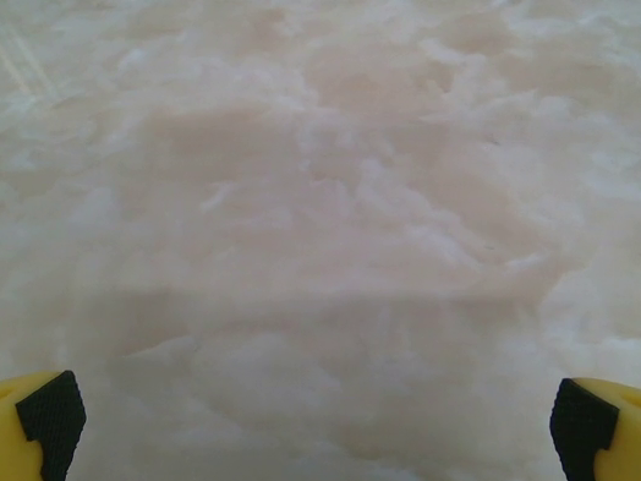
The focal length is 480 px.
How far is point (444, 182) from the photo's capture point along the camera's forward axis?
0.19m

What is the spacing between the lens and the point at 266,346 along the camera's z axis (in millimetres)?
158

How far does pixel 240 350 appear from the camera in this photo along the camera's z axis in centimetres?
15.8

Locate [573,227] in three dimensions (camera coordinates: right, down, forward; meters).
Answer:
(0.095, -0.005, 0.181)

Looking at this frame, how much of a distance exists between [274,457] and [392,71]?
17.8 centimetres

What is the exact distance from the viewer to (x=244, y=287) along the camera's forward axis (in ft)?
0.56

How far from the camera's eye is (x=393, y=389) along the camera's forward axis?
0.15 meters

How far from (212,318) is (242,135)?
0.09 m

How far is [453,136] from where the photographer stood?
20.7cm

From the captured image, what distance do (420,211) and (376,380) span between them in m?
0.07

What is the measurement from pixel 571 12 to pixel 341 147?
15.9cm

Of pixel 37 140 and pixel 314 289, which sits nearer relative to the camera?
pixel 314 289

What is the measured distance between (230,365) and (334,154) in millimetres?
96

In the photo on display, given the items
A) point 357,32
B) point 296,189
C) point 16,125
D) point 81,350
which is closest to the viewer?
point 81,350

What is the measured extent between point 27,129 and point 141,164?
2.47 inches

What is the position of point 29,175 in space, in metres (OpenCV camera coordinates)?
(-0.124, -0.028, 0.200)

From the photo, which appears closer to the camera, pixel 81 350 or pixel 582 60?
pixel 81 350

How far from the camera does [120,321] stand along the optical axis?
0.537 ft

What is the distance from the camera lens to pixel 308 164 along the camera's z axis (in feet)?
0.66

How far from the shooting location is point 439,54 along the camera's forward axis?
23.8 cm

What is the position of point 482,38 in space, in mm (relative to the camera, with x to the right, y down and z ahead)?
(83, -104, 244)

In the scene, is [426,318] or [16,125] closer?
[426,318]

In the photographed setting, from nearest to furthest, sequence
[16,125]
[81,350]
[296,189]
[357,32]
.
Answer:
[81,350], [296,189], [16,125], [357,32]
